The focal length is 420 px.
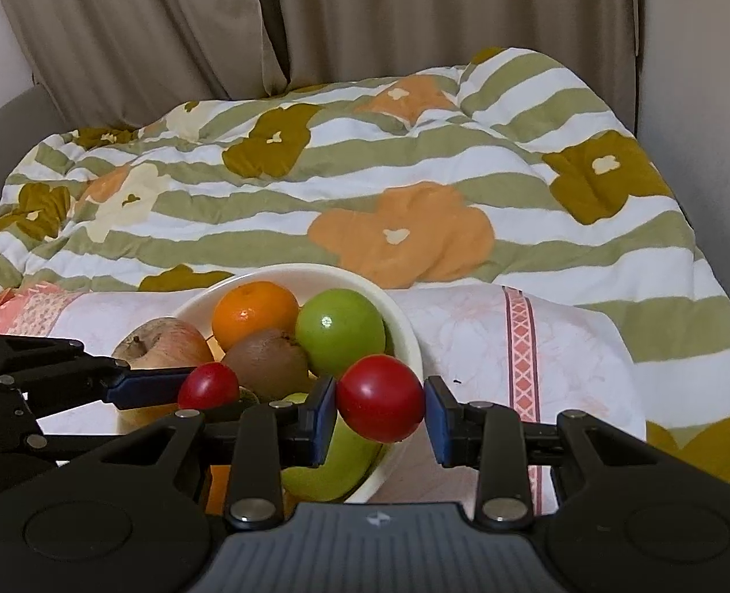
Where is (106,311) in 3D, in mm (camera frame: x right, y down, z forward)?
(-251, 16, 364)

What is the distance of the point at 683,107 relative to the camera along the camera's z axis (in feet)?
2.309

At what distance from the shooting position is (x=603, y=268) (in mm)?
456

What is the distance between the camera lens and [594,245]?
50.3cm

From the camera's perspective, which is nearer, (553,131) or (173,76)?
(553,131)

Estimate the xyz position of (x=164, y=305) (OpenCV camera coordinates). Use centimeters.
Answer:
(-17.9, 0.9, 35.4)

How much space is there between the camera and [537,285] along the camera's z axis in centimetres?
48.5

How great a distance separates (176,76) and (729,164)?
1.516m

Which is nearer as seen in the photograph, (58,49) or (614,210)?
(614,210)

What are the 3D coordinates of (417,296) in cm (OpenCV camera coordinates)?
(3.7, 0.0, 30.5)

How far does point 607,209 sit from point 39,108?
184.7cm

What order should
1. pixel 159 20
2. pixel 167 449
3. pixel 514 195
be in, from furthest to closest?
pixel 159 20 → pixel 514 195 → pixel 167 449

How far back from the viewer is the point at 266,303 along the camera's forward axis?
0.254 metres

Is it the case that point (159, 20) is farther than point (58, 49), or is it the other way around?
point (58, 49)

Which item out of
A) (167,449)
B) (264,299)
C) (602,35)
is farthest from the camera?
(602,35)

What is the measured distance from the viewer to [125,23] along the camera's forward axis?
103.9 centimetres

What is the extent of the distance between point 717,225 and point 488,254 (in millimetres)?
571

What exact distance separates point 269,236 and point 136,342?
0.455m

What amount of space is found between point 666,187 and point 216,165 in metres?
0.892

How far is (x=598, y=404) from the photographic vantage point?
0.200 metres

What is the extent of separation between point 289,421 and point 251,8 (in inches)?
44.21

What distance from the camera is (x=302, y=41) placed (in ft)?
3.405

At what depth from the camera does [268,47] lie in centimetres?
98.1
